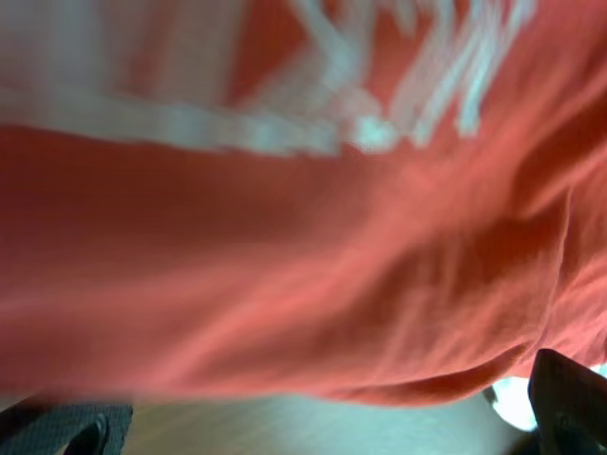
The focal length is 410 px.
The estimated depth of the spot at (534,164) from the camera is 0.152 meters.
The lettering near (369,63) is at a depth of 0.095 meters.
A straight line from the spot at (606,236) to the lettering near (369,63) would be 0.197 meters long.
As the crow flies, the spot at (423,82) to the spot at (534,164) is 0.075 meters.
